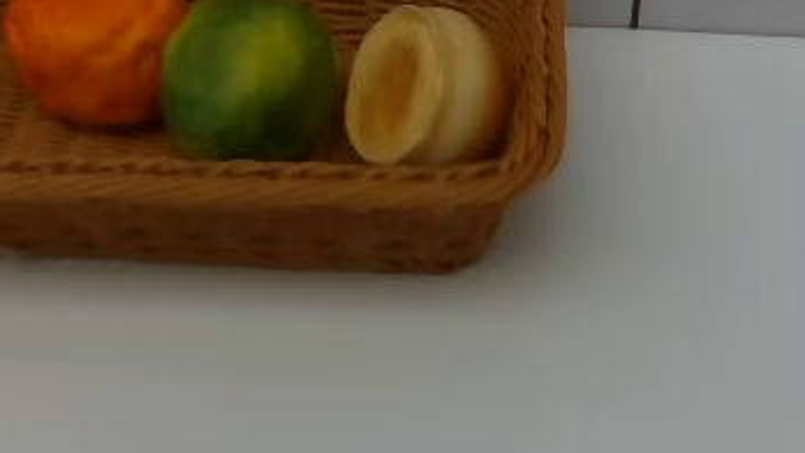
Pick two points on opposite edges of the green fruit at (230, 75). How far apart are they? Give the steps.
Actual span ~ 6.7 cm
Opposite edges: (163, 75), (336, 75)
Span in pixels = 336 - 163 = 173 px
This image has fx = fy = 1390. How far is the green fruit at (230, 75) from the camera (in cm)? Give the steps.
Depth = focal length * actual span / span in pixels = 1390 * 6.7 / 173 = 53.8 cm
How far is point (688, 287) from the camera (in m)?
0.55
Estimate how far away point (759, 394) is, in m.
0.51
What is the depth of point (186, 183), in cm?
47.8
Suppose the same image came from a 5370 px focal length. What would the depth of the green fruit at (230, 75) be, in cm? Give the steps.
Depth = focal length * actual span / span in pixels = 5370 * 6.7 / 173 = 208.0 cm
